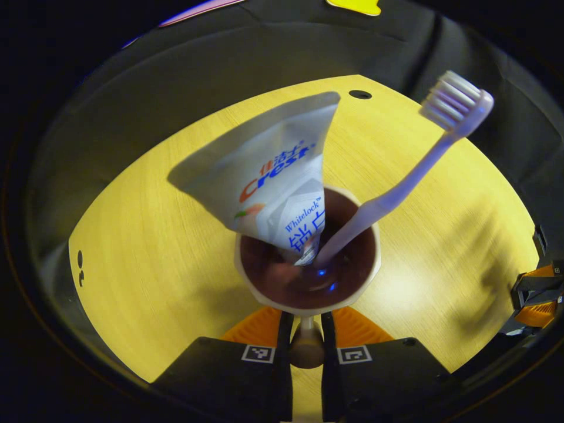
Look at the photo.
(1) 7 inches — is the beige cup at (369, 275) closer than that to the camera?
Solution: Yes.
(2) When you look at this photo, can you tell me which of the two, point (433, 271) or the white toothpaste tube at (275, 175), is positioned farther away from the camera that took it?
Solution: Point (433, 271).
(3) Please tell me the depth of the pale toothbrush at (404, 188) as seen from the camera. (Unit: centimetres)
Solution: 6.5 centimetres.
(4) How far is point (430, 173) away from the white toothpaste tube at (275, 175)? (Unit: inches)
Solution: 11.5 inches.
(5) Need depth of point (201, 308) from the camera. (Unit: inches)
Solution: 7.8 inches.
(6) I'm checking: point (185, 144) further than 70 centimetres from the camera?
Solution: No.
